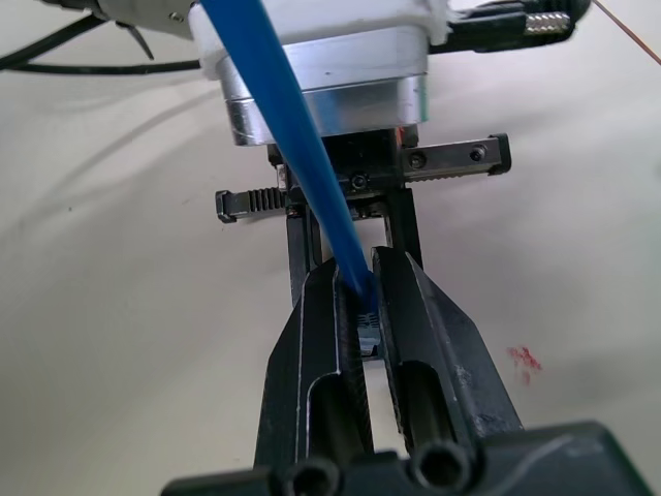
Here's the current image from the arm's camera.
Distance of the spot at (x=122, y=19) from the lens? (Unit: mm) 182
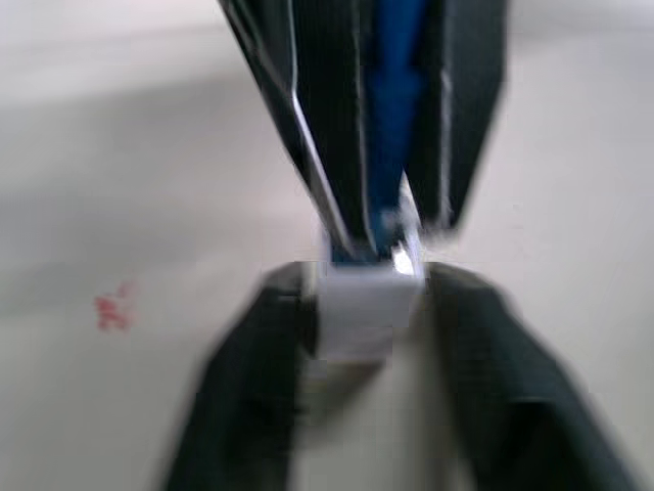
Distance of the white coupler at (x=359, y=318) from the lens? (Unit: mm) 81
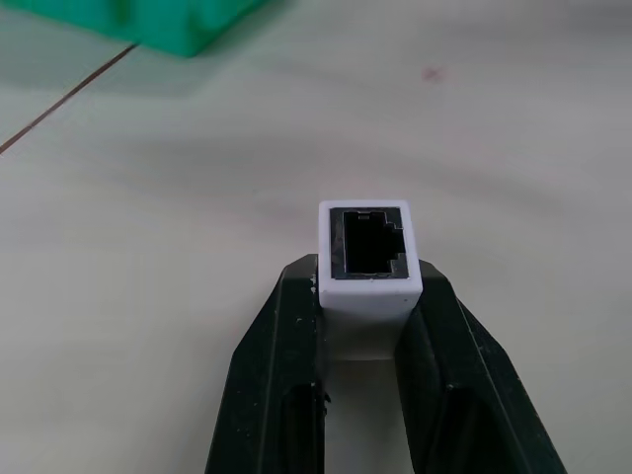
Distance of the spot at (x=442, y=413) from the lens? (Unit: mm) 61
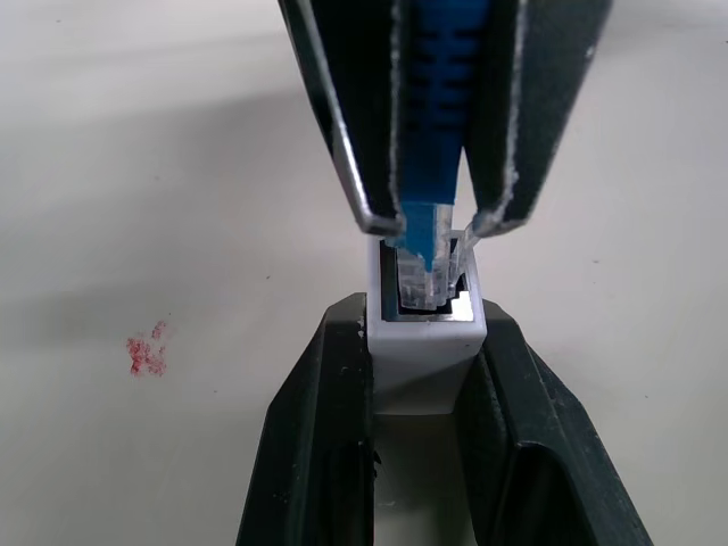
Distance of the white coupler at (x=423, y=352) from the lens? (Unit: mm) 71
